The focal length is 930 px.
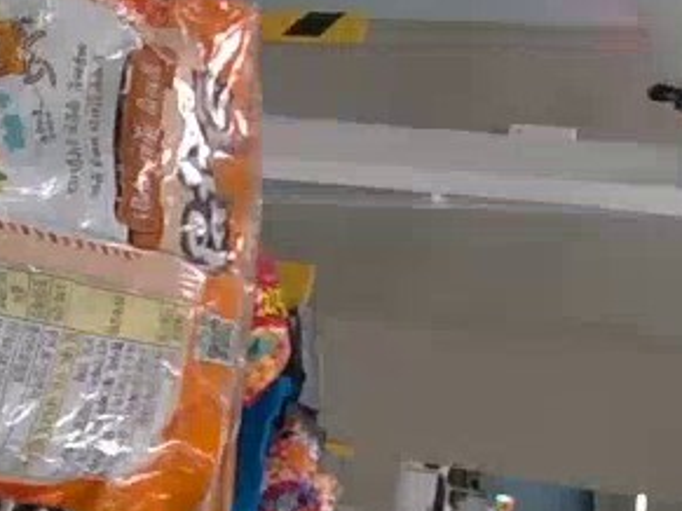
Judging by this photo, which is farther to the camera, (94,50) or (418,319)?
(418,319)

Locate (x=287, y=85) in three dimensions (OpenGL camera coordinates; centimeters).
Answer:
(-11.7, 35.7, -194.9)

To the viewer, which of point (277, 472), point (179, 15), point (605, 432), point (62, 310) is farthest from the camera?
point (605, 432)

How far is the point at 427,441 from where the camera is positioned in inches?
81.80

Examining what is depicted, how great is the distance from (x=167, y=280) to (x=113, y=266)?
19 mm

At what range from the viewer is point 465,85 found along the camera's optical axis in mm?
1864

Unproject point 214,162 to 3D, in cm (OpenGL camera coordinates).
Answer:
(-3.7, 2.7, -26.5)

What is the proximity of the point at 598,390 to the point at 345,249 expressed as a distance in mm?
521

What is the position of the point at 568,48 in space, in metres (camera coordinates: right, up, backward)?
(0.436, 0.404, -1.862)

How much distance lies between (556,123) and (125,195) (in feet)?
5.330

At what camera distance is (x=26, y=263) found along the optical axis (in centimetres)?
21.1

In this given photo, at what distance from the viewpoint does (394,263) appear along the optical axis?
167.5cm

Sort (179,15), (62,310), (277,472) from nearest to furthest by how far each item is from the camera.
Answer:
(62,310) < (179,15) < (277,472)

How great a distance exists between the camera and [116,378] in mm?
232

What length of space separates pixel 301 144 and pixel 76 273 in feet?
0.334

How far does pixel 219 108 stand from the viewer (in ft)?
0.893

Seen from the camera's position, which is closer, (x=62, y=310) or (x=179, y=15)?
(x=62, y=310)

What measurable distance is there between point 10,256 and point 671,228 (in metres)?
1.515

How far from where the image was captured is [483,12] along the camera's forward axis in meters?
2.007

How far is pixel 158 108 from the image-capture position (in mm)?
246

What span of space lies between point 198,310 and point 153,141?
4.8 cm

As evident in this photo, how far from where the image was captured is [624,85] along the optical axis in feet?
5.862

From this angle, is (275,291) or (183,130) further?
(275,291)
